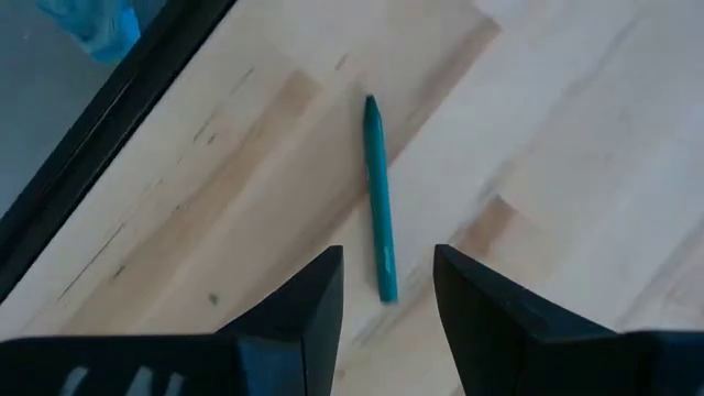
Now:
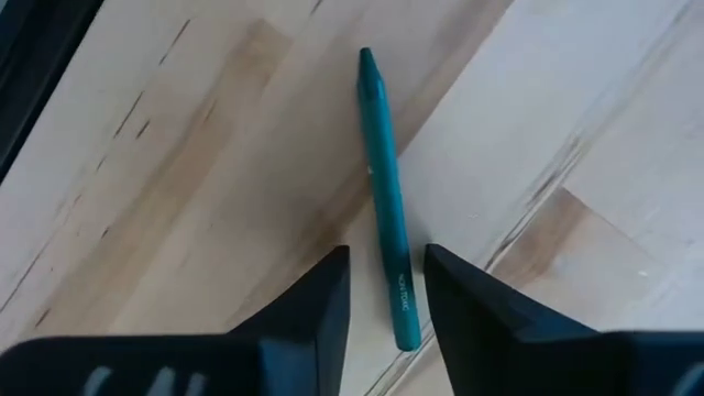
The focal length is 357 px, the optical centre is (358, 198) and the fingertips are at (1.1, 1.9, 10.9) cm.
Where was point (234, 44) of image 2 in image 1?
[281, 86]
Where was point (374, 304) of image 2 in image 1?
[365, 271]
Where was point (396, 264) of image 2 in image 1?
[383, 240]
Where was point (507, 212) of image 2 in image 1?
[461, 210]
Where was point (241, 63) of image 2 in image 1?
[284, 98]
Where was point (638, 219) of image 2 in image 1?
[546, 219]
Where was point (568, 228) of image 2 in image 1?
[501, 224]
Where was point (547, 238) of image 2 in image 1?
[488, 229]
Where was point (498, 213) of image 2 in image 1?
[455, 210]
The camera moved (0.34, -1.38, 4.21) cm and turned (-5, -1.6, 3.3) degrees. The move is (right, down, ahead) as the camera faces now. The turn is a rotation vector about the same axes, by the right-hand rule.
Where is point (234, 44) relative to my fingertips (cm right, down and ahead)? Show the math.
In image 1: (281, 86)
Lens distortion: small
With the camera's turn undone = (281, 86) rotated by (5, 1.6, -3.3) degrees = (282, 56)
Disparity in x = 282 - 234 = 48 px
Pixels from centre = 282 - 358 = -76 px
Depth = (focal length · move right - pixels from centre · move ahead) / disparity = (357 · 0.34 - (-76) · 4.21) / 48 = (121.38 - (-319.96)) / 48 = 441.34 / 48 = 9.2 cm
Right of the camera = (x - centre x) · depth / focal length = (234 - 358) · 9.2 / 357 = -3.2 cm
Down from the camera = (y - centre y) · depth / focal length = (44 - 198) · 9.2 / 357 = -4.0 cm
Offset = (right, down, depth) - fingertips = (-3.2, -4.0, 9.2) - (1.1, 1.9, 10.9) = (-4.3, -5.9, -1.7) cm
Between the fingers? no
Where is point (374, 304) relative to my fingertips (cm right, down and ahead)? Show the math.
In image 1: (365, 271)
Lens distortion: small
With the camera's turn undone = (365, 271) rotated by (5, 1.6, -3.3) degrees = (378, 238)
Disparity in y = 238 - 304 = -66 px
Pixels from centre = 238 - 198 = 40 px
Depth = (focal length · move down - pixels from centre · move ahead) / disparity = (357 · (-1.38) - 40 · 4.21) / (-66) = (-492.66 - 168.4) / (-66) = -661.06 / (-66) = 10.0 cm
Right of the camera = (x - centre x) · depth / focal length = (374 - 358) · 10.0 / 357 = 0.4 cm
Down from the camera = (y - centre y) · depth / focal length = (304 - 198) · 10.0 / 357 = 3.0 cm
Offset = (right, down, depth) - fingertips = (0.4, 3.0, 10.0) - (1.1, 1.9, 10.9) = (-0.7, 1.1, -0.9) cm
Between the fingers? yes
